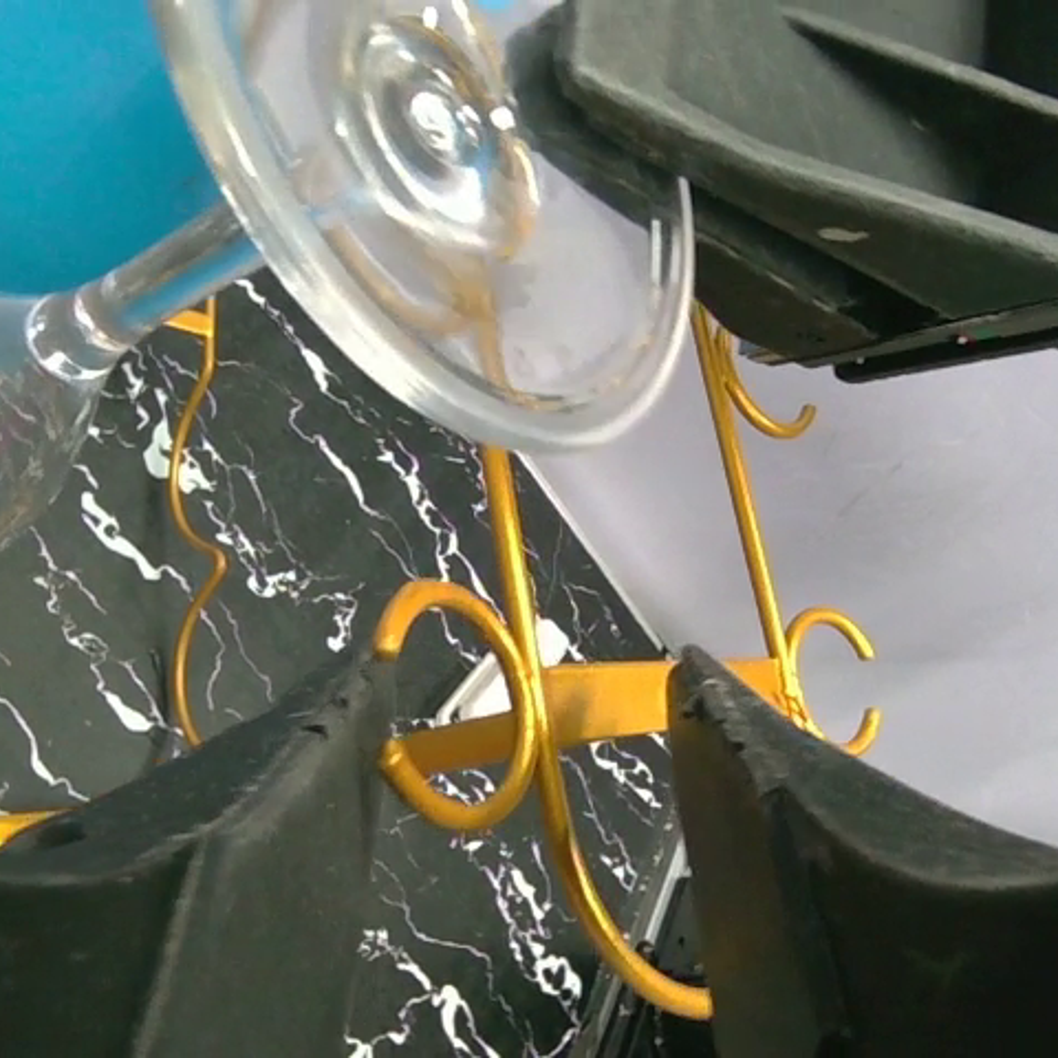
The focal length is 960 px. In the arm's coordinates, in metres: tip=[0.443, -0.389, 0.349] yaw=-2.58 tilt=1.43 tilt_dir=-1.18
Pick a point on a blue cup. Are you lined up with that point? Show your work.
Blue cup: pixel (3, 166)
Spot straight below the gripper: (524, 651)
Error right in the picture ~ -0.070 m
Error up in the picture ~ 0.125 m
Picture right, in the arm's axes = (cos(yaw), sin(yaw)) = (cos(-2.58), sin(-2.58)) = (-0.846, -0.533)
Picture up, in the arm's axes = (-sin(yaw), cos(yaw)) = (0.533, -0.846)
Move = error right * picture right + error up * picture up = -0.070 * (-0.846, -0.533) + 0.125 * (0.533, -0.846) = (0.126, -0.068) m
Goal = tip + move = (0.443, -0.389) + (0.126, -0.068) = (0.569, -0.457) m
Distance to move = sqrt(0.126**2 + (-0.068)**2) = 0.143 m
Lined up (within 0.02 m)? 0.143 >= 0.02, so no
